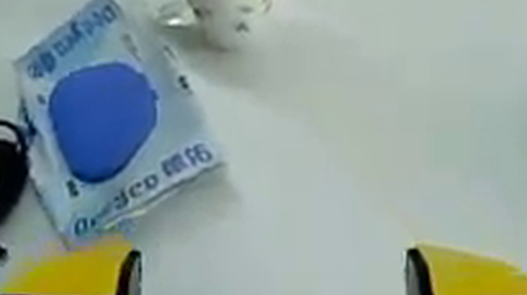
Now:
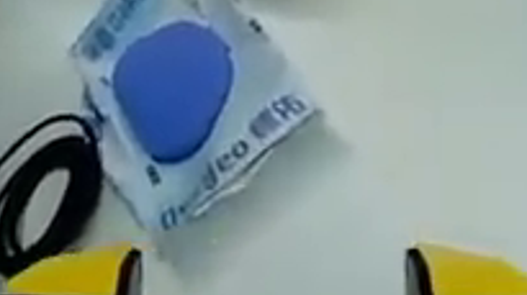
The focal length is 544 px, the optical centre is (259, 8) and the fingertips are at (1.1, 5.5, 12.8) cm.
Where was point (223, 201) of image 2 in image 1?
[128, 221]
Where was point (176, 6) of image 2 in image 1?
[117, 48]
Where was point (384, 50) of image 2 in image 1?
[286, 124]
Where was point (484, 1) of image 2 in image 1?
[378, 100]
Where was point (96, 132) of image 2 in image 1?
[27, 141]
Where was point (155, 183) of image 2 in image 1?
[73, 195]
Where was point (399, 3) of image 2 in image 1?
[307, 88]
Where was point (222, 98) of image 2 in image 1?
[143, 136]
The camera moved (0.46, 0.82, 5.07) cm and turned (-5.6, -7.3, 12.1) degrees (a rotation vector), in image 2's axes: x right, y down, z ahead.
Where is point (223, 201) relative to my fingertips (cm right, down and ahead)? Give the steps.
Same point in image 1: (128, 221)
Lens distortion: too large to triangulate
Estimated depth: about 25.1 cm
Right of the camera: about -1.8 cm
Down from the camera: about 9.3 cm
Offset = (right, down, depth) - fingertips = (-1.8, 9.3, 25.1) - (1.1, 5.5, 12.8) = (-2.9, 3.8, 12.3) cm
If I closed now, would that point be between the fingertips? no
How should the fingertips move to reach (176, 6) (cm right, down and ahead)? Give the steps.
Same point in image 1: (117, 48)
Lens distortion: too large to triangulate
Estimated depth: about 36.0 cm
Right of the camera = (x - centre x) * depth / focal length = (176 - 259) * 36.0 / 544 = -5.5 cm
Down from the camera = (y - centre y) * depth / focal length = (6 - 8) * 36.0 / 544 = -0.1 cm
Offset = (right, down, depth) - fingertips = (-5.5, -0.1, 36.0) - (1.1, 5.5, 12.8) = (-6.6, -5.6, 23.2) cm
If I closed now, would that point be between the fingertips? no
